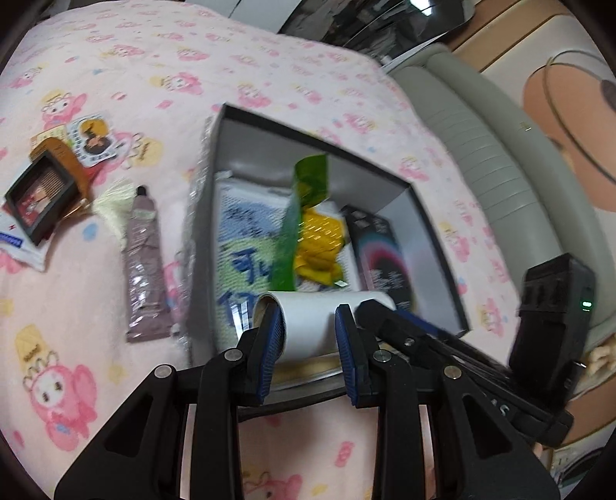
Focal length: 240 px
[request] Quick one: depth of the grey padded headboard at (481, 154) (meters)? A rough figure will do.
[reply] 0.64 m
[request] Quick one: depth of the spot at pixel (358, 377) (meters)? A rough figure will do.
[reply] 0.07 m
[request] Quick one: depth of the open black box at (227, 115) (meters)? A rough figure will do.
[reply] 0.19 m
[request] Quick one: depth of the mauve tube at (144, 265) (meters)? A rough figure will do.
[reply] 0.16 m
